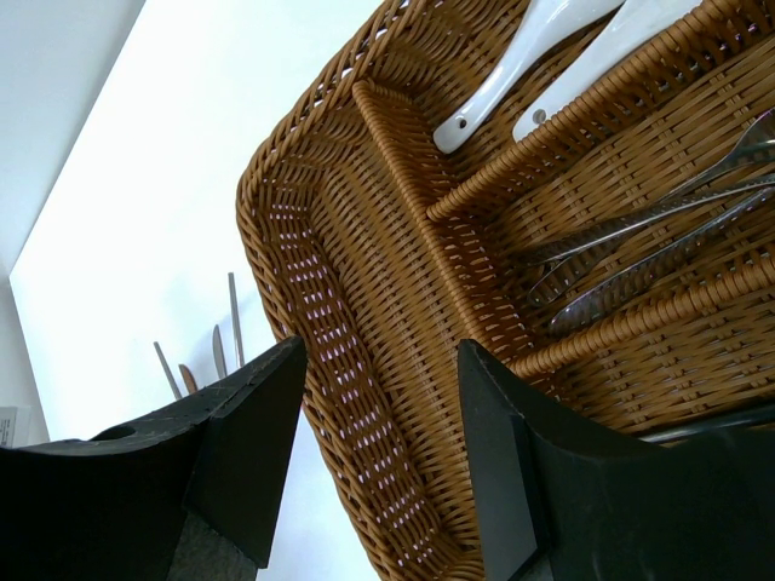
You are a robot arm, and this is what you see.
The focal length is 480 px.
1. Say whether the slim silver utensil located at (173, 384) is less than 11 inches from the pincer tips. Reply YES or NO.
NO
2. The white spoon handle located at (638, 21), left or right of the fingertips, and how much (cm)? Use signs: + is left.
-10.8
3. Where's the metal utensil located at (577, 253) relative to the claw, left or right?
right
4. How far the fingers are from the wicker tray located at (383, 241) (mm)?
171
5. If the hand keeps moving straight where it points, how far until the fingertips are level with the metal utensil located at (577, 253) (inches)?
3.2
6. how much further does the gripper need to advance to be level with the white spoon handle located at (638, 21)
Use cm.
13.5
